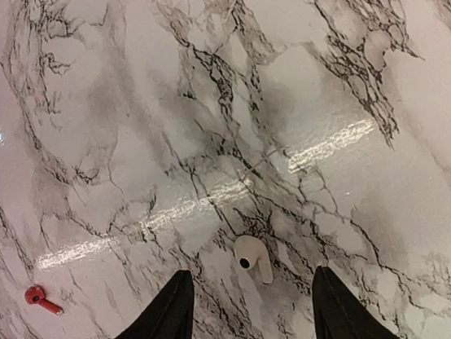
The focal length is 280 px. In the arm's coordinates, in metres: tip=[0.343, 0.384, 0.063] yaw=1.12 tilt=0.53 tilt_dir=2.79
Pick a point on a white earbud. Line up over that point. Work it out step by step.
White earbud: at (250, 248)
Spot straight below the gripper: (258, 247)
Error right in the picture ≈ -0.005 m
Error up in the picture ≈ -0.001 m
Picture right, in the arm's axes = (cos(yaw), sin(yaw)) = (cos(1.12), sin(1.12)) = (0.436, 0.900)
Picture up, in the arm's axes = (-sin(yaw), cos(yaw)) = (-0.900, 0.436)
Move = error right × picture right + error up × picture up = -0.005 × (0.436, 0.900) + (-0.001) × (-0.900, 0.436) = (-0.001, -0.005) m
New position = tip + move = (0.343, 0.384) + (-0.001, -0.005) = (0.342, 0.379) m
Distance to move = √((-0.001)² + (-0.005)²) = 0.005 m
Already lined up (within 0.02 m)? 0.005 < 0.02, so yes
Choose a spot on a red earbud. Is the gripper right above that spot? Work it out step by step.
Red earbud: at (34, 296)
Spot straight below the gripper: (258, 247)
Error right in the picture ≈ -0.163 m
Error up in the picture ≈ -0.054 m
Picture right, in the arm's axes = (cos(yaw), sin(yaw)) = (cos(1.12), sin(1.12)) = (0.436, 0.900)
Picture up, in the arm's axes = (-sin(yaw), cos(yaw)) = (-0.900, 0.436)
Move = error right × picture right + error up × picture up = -0.163 × (0.436, 0.900) + (-0.054) × (-0.900, 0.436) = (-0.022, -0.170) m
New position = tip + move = (0.343, 0.384) + (-0.022, -0.170) = (0.321, 0.214) m
Distance to move = √((-0.022)² + (-0.170)²) = 0.171 m
Lined up (within 0.02 m)? 0.171 ≥ 0.02, so no
